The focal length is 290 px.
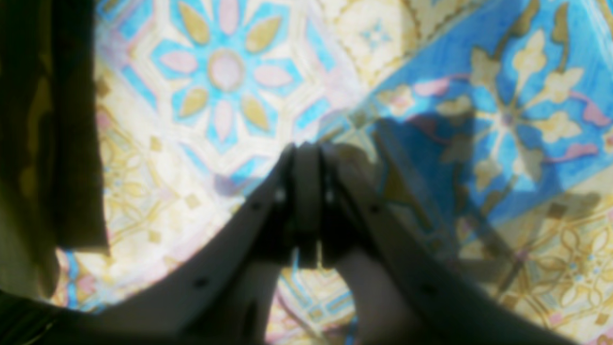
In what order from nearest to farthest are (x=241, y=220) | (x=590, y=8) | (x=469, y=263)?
(x=241, y=220) → (x=590, y=8) → (x=469, y=263)

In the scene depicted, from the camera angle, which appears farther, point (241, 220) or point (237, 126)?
point (237, 126)

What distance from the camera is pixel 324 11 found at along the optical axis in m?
0.116

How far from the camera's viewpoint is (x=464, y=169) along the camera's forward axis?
129 millimetres

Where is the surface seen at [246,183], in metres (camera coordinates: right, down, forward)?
(-0.028, 0.005, 0.139)

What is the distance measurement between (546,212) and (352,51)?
115 mm

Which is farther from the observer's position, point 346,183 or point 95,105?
point 95,105

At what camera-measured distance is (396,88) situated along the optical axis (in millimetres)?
122

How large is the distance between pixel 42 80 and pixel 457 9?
17.2cm

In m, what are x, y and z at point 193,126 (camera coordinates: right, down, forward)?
(-0.051, -0.021, 0.134)

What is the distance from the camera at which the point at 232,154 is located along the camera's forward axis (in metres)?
0.136

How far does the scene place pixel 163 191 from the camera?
0.475 feet

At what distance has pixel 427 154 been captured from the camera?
0.421 ft

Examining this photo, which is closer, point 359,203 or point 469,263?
point 359,203

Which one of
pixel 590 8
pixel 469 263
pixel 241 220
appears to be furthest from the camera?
pixel 469 263

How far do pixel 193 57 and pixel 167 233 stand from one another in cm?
8.7

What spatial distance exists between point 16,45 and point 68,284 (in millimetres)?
126

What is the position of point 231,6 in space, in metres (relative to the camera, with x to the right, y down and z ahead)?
(-0.030, -0.066, 0.119)

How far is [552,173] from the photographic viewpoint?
0.127 m

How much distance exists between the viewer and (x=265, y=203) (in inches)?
3.32

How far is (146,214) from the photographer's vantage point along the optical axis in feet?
0.490

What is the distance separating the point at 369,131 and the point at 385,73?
0.024 m

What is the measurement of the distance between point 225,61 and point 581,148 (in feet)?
0.514
